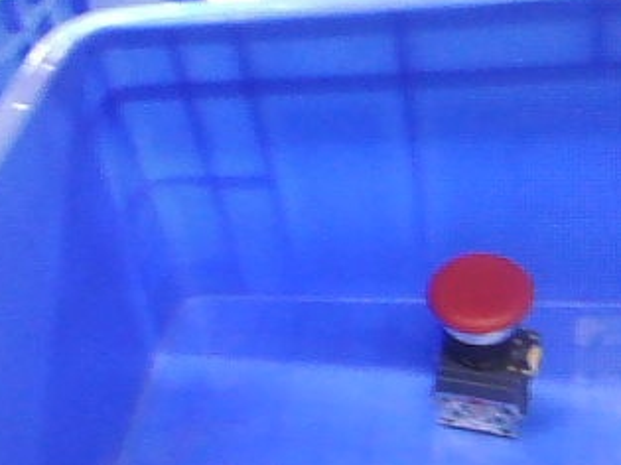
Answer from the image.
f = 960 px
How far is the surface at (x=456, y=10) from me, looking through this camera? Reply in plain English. It's 13.8 inches away.
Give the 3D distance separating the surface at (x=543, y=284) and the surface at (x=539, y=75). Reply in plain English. It comes to 4.1 inches.
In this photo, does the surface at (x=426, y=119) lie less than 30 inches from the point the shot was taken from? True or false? True.
